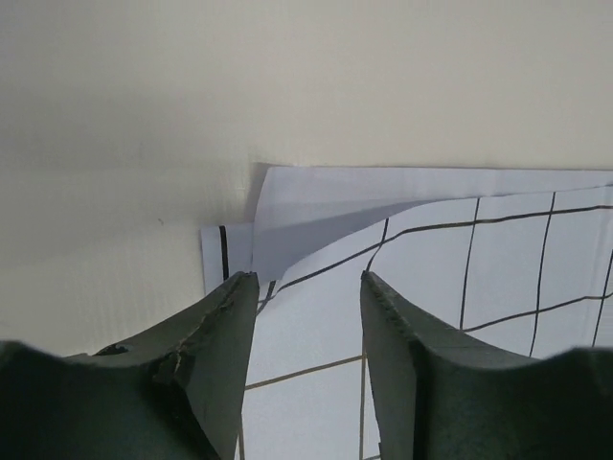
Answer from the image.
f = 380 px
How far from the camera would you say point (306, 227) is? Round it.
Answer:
21 cm
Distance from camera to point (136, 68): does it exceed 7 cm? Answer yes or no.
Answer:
yes
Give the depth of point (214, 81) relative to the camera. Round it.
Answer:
17 cm
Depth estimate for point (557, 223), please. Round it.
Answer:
29 cm
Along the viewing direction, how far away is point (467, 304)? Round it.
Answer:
27 cm
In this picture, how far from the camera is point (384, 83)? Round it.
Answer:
21 cm
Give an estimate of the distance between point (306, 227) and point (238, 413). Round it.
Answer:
11 cm
